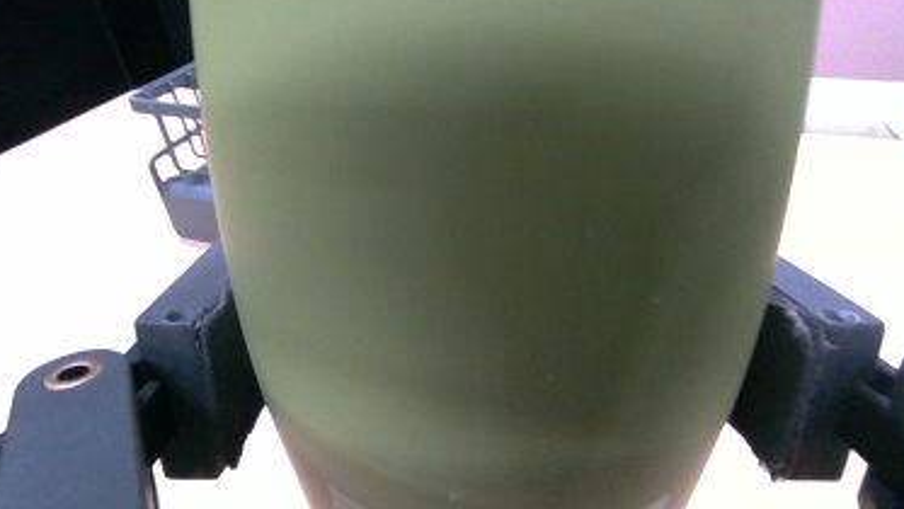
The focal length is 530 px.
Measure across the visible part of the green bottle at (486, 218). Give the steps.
Physical span: about 6.2 cm
Endpoints: (219, 218), (781, 218)
Span in pixels = 781 - 219 = 562 px
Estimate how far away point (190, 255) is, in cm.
35.9
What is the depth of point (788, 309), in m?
0.069
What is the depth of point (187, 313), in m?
0.069
